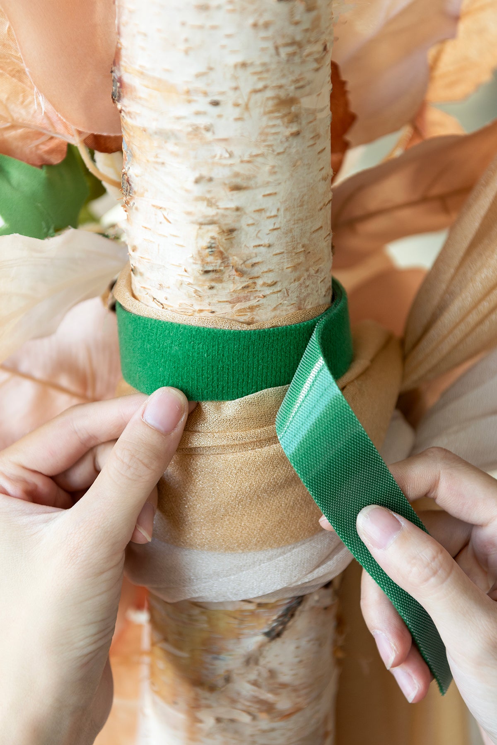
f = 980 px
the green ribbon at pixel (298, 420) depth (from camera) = 323 millimetres
